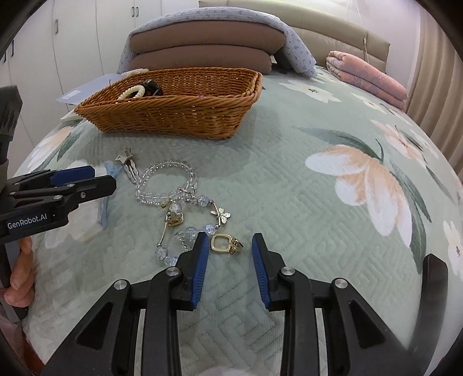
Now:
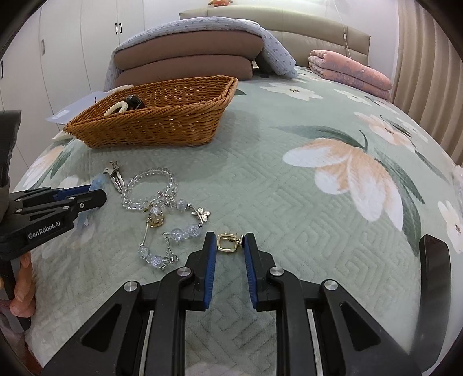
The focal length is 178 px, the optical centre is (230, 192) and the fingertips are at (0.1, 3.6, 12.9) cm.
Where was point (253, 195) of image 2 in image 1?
[275, 198]
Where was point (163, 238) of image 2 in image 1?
[179, 238]
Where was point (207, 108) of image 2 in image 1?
[235, 103]
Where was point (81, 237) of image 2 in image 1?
[90, 228]
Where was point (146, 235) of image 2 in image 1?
[164, 234]
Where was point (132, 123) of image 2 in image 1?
[151, 110]
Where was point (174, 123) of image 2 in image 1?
[197, 114]
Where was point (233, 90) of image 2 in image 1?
[260, 85]
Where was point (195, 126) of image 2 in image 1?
[219, 120]
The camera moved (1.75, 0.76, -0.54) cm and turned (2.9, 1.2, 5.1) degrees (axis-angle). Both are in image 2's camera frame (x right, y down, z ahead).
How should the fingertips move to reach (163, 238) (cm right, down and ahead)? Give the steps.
In image 1: (179, 238)
Lens distortion: too large to triangulate
Depth ≈ 13.1 cm
Right of the camera ≈ -5.3 cm
Down from the camera ≈ 3.7 cm
Offset = (right, down, depth) − fingertips = (-5.3, 3.7, 13.1) − (0.1, 3.6, 12.9) = (-5.4, 0.1, 0.2) cm
Is that point where the fingertips would close? no
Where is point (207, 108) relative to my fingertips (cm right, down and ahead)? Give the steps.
In image 1: (235, 103)
Lens distortion: too large to triangulate
Depth ≈ 16.2 cm
Right of the camera ≈ -2.3 cm
Down from the camera ≈ -8.3 cm
Offset = (right, down, depth) − fingertips = (-2.3, -8.3, 16.2) − (0.1, 3.6, 12.9) = (-2.4, -11.9, 3.3) cm
Is that point where the fingertips would close? no
